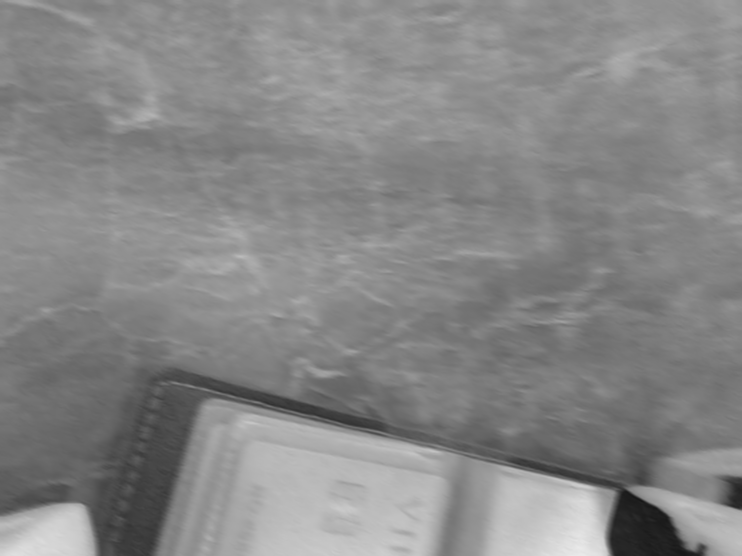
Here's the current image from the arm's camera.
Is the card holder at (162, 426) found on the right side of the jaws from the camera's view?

no

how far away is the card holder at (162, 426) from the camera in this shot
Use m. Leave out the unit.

0.112

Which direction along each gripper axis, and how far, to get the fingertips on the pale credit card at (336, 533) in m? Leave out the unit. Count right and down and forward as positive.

-0.003, +0.021, +0.015

